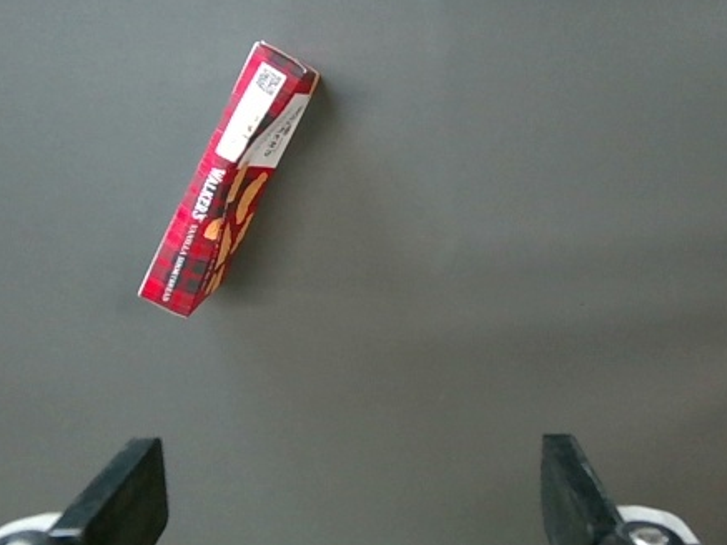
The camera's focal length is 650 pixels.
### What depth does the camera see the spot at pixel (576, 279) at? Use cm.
roughly 57.3 cm

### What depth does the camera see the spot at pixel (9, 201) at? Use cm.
roughly 58.2 cm

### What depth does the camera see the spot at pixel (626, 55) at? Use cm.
roughly 52.8 cm

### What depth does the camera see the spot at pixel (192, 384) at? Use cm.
roughly 61.3 cm

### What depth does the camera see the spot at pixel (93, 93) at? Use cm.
roughly 55.7 cm

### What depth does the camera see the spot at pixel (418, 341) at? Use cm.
roughly 59.5 cm

